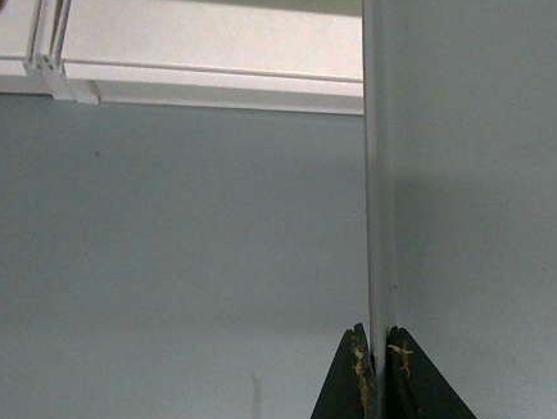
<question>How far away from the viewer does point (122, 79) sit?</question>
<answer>92.5 cm.</answer>
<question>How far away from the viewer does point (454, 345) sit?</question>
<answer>10.5 cm.</answer>
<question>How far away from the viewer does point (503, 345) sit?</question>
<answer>10.5 cm.</answer>
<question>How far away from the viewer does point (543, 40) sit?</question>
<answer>12.9 cm.</answer>
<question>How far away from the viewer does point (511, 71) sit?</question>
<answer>12.7 cm.</answer>
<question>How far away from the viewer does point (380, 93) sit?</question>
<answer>11.7 cm.</answer>
